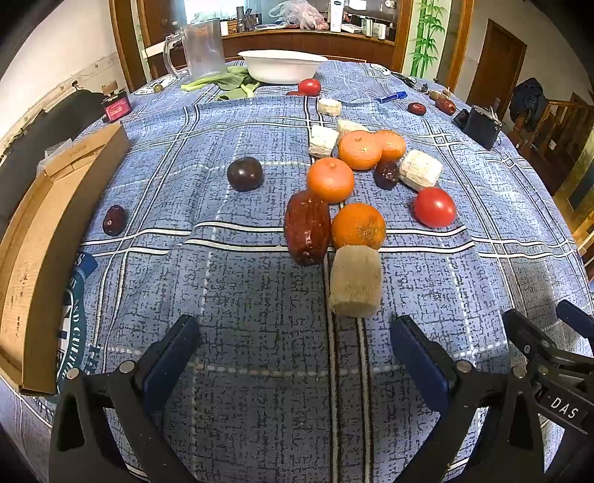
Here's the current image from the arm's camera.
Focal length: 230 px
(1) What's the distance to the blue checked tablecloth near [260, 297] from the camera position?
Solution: About 12.0 centimeters.
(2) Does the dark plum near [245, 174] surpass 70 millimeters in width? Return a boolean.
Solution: False
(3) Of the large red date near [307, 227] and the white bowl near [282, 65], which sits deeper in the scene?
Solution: The white bowl is farther.
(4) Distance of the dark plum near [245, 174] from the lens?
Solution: Depth: 15.6 centimeters.
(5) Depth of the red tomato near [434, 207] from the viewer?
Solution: 13.0 centimeters.
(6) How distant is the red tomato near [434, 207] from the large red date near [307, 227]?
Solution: About 8.9 centimeters.
